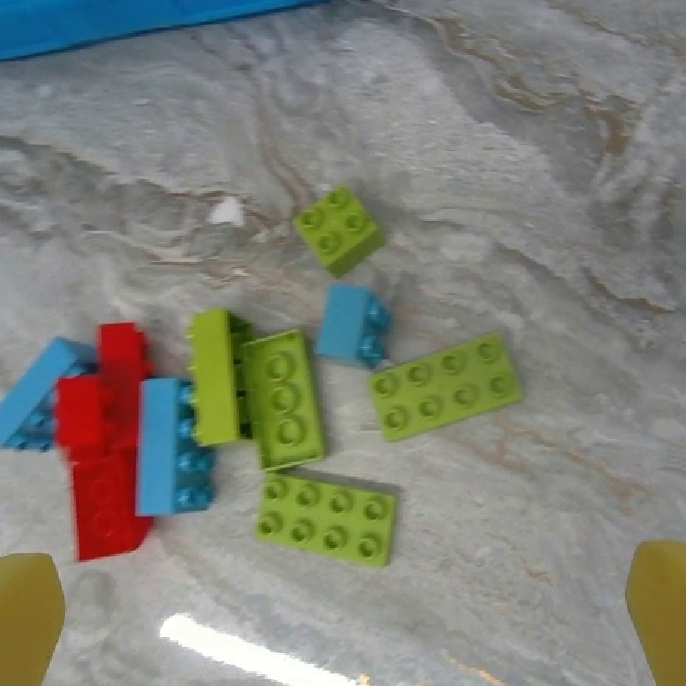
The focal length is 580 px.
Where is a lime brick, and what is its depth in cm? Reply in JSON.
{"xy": [463, 381], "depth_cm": 25.7}
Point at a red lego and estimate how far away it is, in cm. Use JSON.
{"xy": [110, 529], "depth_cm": 28.0}
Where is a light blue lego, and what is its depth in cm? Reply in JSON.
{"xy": [21, 423], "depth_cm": 30.0}
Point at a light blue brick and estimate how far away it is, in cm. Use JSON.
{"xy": [357, 322], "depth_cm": 25.3}
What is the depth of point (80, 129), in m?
0.369
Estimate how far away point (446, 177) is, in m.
0.288
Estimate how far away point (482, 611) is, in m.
0.244
